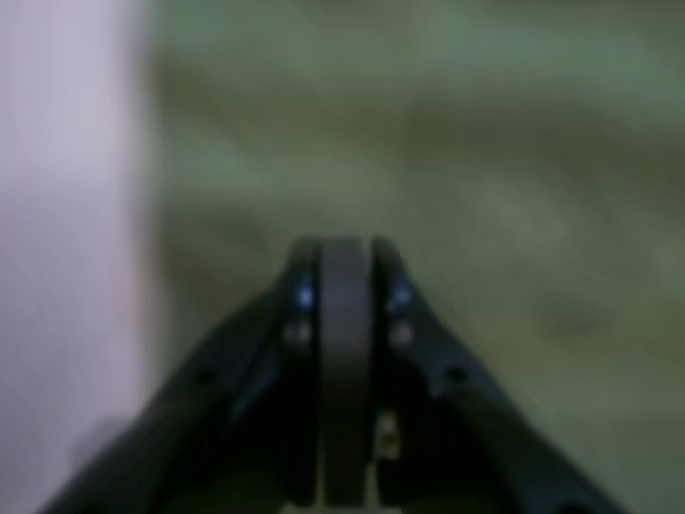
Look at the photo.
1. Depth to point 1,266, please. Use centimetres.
Approx. 14.2 centimetres
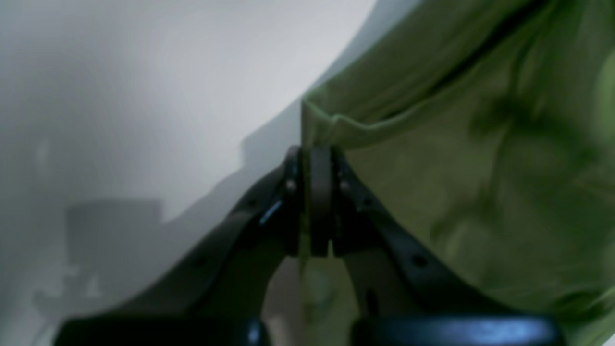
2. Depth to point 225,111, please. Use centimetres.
Approx. 15.9 centimetres
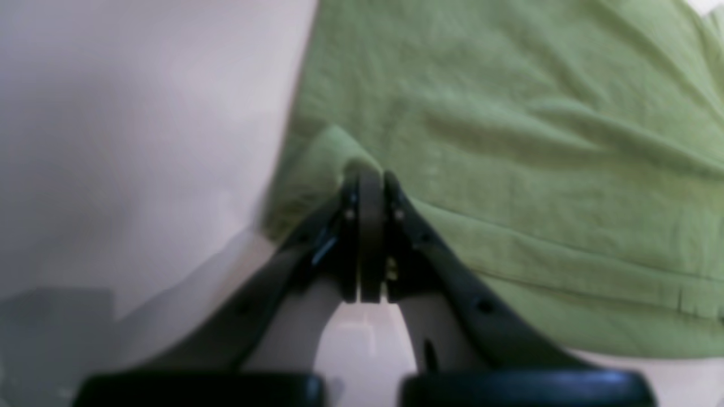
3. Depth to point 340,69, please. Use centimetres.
Approx. 17.0 centimetres
